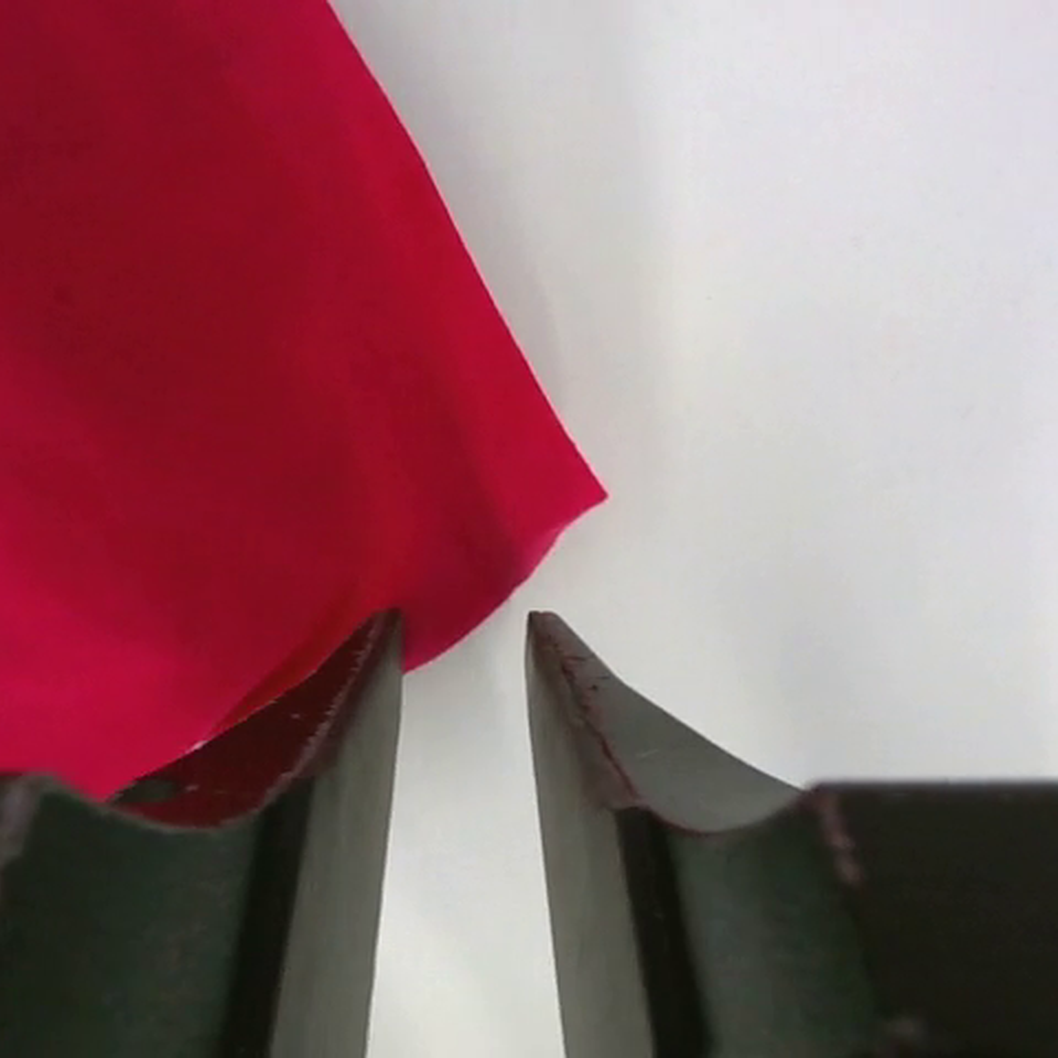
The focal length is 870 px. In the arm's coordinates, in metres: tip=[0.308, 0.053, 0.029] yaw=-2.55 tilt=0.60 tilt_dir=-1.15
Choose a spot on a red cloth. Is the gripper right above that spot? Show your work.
Red cloth: at (142, 386)
Going straight down, the gripper lands at: (455, 609)
Gap right in the picture ≈ -0.051 m
Gap up in the picture ≈ 0.043 m
Picture right, in the arm's axes = (cos(yaw), sin(yaw)) = (cos(-2.55), sin(-2.55)) = (-0.830, -0.558)
Picture up, in the arm's axes = (-sin(yaw), cos(yaw)) = (0.558, -0.830)
Move = gap right * picture right + gap up * picture up = -0.051 * (-0.830, -0.558) + 0.043 * (0.558, -0.830) = (0.066, -0.007) m
Target = tip + move = (0.308, 0.053) + (0.066, -0.007) = (0.374, 0.046) m
Length of the move = sqrt(0.066^2 + (-0.007)^2) = 0.066 m
Lined up (within 0.02 m)? 0.066 >= 0.02, so no
